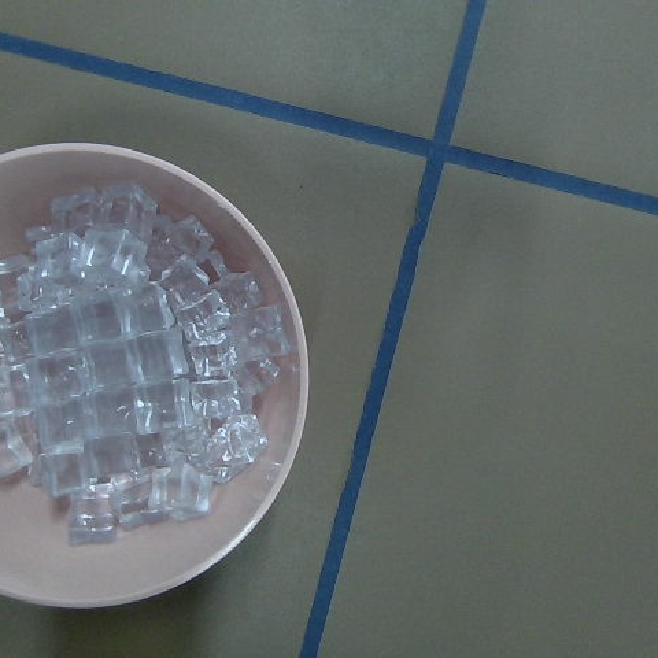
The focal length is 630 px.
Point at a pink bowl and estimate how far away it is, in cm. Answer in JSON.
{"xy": [0, 535], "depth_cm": 30.8}
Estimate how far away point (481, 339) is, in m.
0.367
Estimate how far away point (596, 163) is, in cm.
36.4
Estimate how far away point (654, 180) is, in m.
0.364
